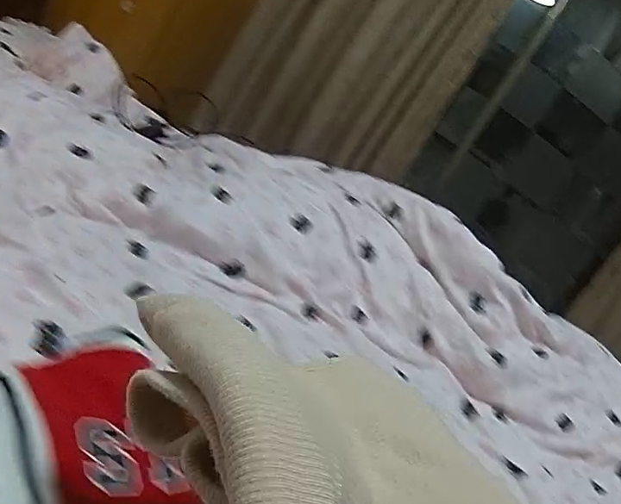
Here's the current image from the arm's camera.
depth at point (x=575, y=120) (feet)	6
point (x=593, y=25) observed depth (feet)	6
farther from camera (point (x=454, y=152) vs point (x=513, y=399))	point (x=454, y=152)
straight-line distance point (x=247, y=137) to point (x=513, y=399) (feet)	5
point (x=294, y=155) vs point (x=128, y=20) depth delta (feet)	2
point (x=247, y=137) distance from viewpoint (feet)	7
